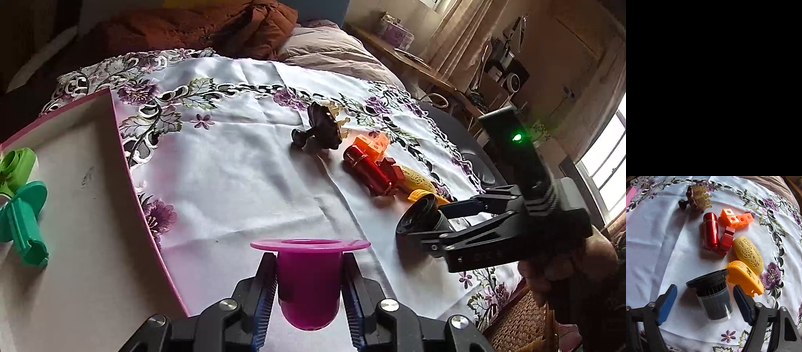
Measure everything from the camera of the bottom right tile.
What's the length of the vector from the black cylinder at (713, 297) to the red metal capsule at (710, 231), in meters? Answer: 0.100 m.
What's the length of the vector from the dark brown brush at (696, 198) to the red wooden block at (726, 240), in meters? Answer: 0.093 m.
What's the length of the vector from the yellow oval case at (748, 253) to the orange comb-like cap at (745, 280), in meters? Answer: 0.045 m.
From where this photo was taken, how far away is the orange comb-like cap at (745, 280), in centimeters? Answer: 11.9 cm.
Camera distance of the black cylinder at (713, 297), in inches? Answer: 3.9 in.
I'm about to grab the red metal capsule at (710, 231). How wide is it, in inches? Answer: 0.9 in.
